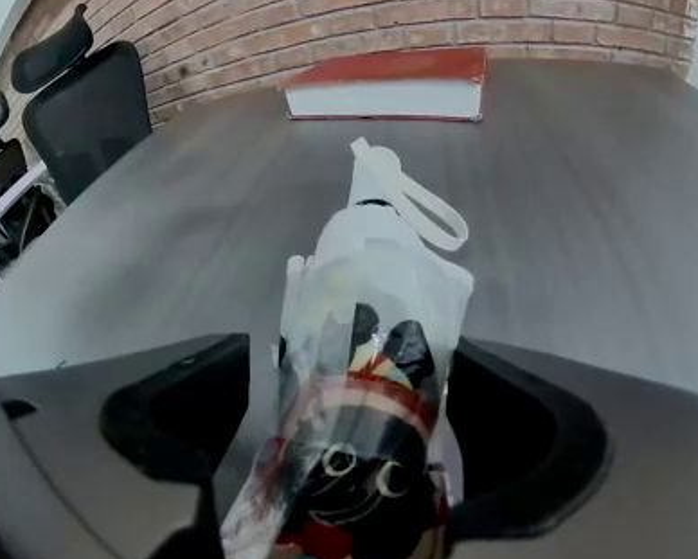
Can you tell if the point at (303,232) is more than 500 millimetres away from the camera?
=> no
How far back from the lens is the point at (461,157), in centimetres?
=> 22.8 centimetres
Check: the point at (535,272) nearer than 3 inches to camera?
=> no
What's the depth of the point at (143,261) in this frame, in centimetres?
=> 23.5 centimetres
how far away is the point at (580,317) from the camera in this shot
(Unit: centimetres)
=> 13.5 centimetres
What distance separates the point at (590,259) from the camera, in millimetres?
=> 149 millimetres
